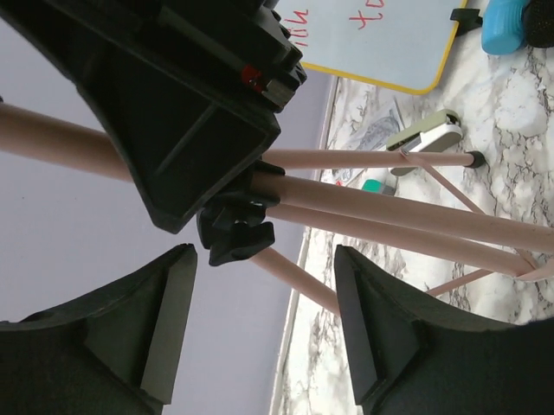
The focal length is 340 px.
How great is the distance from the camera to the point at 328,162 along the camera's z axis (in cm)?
22.5

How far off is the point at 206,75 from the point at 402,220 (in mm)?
108

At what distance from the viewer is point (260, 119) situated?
4.43 inches

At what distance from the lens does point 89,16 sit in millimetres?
84

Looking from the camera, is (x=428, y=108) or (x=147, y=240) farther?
(x=147, y=240)

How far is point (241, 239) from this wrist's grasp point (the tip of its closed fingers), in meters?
0.013

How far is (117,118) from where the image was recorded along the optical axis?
0.376ft

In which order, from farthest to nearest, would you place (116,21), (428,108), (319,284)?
(428,108)
(319,284)
(116,21)

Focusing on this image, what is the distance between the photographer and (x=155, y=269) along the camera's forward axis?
10.9cm

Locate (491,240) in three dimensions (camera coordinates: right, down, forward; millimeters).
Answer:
(103, 14, 164)

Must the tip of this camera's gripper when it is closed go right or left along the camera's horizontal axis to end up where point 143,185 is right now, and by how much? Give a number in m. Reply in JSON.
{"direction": "left", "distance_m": 0.050}

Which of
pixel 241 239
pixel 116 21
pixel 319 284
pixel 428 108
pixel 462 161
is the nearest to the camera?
pixel 116 21

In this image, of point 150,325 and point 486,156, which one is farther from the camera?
point 486,156

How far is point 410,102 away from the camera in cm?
50.3

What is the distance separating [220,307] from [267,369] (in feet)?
0.538

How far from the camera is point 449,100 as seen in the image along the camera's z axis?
1.439 ft

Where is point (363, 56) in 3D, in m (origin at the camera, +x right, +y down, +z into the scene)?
(0.114, -0.210, 0.456)

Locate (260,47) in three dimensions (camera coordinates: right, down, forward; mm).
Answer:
(-5, -47, 96)

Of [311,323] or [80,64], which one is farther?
[311,323]

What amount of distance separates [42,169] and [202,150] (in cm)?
49.5

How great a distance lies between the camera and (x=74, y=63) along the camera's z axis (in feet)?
0.314

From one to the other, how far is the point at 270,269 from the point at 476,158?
29.7 cm

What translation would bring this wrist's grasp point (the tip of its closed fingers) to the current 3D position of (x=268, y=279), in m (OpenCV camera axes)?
(-0.015, 0.115, 0.517)

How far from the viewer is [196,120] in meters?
0.116

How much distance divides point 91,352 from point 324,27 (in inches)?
19.62

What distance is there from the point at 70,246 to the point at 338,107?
21.38 inches

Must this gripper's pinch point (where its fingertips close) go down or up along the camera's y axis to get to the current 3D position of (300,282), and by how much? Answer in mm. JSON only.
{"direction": "down", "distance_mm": 24}
